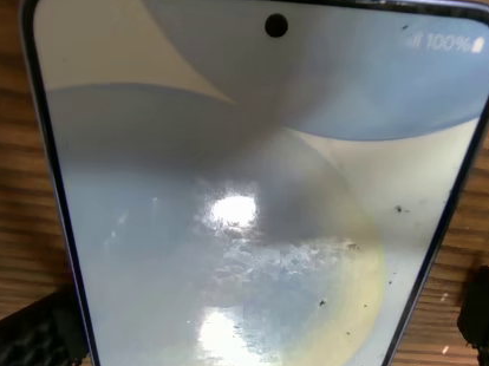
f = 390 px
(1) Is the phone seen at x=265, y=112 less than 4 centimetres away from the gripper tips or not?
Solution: No
